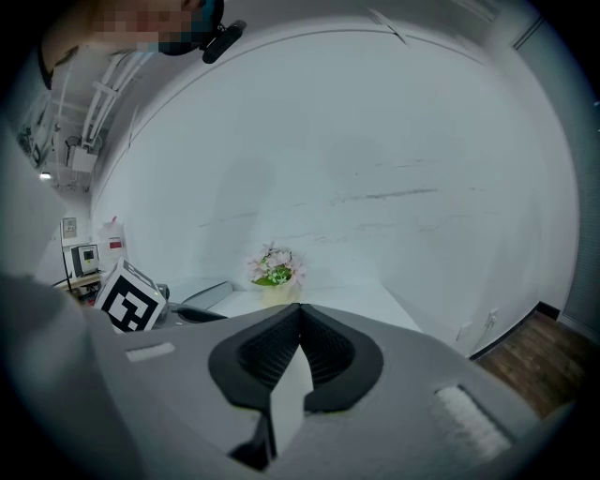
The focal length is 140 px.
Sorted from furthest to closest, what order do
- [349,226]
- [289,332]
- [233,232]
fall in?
[233,232]
[349,226]
[289,332]

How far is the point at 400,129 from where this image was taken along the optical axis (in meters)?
0.376

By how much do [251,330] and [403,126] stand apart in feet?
2.260

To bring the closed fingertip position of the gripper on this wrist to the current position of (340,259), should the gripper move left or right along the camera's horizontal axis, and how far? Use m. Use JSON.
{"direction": "right", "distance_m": 0.146}

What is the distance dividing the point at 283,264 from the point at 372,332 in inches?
13.52

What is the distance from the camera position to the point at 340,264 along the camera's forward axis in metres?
0.470

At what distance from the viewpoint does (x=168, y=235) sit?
0.644 m

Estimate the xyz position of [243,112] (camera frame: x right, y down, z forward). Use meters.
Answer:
(-0.255, -0.568, 0.489)

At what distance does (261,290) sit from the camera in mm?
537

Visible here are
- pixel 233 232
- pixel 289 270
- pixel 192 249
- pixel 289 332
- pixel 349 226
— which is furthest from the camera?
pixel 192 249

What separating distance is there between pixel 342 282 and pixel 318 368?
42.1 cm

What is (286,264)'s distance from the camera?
0.398 m

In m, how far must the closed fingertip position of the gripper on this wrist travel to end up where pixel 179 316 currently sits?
0.184

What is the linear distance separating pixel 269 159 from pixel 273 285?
1.450 ft

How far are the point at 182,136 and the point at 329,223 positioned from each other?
3.142ft

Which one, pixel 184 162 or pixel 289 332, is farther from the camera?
pixel 184 162

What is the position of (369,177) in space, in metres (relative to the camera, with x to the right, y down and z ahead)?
(0.232, -0.200, 0.423)

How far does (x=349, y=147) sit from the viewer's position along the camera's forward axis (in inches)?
16.74

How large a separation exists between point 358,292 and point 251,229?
1.441 feet

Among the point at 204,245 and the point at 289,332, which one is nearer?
the point at 289,332

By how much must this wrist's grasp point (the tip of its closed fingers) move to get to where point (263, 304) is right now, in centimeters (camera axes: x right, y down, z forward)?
(-11.3, 16.7, 33.1)

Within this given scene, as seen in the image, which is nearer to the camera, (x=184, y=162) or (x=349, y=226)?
(x=349, y=226)

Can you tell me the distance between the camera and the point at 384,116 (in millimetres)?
382

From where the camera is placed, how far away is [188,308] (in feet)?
0.608

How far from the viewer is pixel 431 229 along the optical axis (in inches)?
15.34

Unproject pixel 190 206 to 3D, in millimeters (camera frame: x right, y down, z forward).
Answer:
(-532, -152, 584)

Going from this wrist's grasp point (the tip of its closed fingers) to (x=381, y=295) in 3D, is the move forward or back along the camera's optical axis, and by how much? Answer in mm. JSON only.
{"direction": "forward", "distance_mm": 266}
